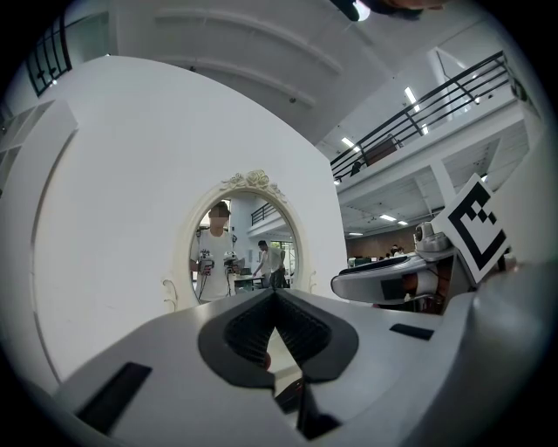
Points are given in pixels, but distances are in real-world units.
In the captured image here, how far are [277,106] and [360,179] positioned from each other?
362.0 cm

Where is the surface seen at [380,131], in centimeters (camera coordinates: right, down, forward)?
(243.6, -215.4, 220.7)

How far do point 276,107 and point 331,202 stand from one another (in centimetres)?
462.4

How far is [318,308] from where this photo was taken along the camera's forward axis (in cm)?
6.7

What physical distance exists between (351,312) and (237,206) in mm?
509

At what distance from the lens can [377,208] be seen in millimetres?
3528

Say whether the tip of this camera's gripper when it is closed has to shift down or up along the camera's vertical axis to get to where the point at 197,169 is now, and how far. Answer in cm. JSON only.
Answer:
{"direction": "up", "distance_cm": 26.1}

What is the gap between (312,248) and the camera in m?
0.64

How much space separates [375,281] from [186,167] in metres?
0.60

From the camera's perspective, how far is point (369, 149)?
2426 mm

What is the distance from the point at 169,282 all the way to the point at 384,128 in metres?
4.12

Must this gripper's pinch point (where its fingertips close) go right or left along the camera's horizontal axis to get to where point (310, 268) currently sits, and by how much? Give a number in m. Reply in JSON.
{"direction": "right", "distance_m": 0.156}

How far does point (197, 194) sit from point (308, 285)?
59.7 cm

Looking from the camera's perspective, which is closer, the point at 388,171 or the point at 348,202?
the point at 388,171

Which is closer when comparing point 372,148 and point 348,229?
point 372,148

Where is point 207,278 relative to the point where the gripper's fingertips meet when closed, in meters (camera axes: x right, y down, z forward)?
(-0.240, 0.135, 0.289)

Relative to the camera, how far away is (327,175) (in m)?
0.94

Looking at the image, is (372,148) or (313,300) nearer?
(313,300)

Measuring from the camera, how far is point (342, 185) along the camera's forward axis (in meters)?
2.84

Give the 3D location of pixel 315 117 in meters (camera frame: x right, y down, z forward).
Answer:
(1.329, -3.621, 3.669)

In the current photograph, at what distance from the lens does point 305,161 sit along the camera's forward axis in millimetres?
825

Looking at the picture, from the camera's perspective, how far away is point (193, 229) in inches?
15.27

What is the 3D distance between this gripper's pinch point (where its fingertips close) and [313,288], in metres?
0.56

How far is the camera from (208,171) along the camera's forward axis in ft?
1.52

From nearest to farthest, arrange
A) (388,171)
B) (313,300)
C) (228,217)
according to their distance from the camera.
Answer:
(313,300), (228,217), (388,171)

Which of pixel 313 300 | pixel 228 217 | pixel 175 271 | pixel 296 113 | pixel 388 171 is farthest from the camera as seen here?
pixel 296 113

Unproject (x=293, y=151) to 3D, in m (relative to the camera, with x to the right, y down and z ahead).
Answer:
(0.112, -0.470, 0.790)
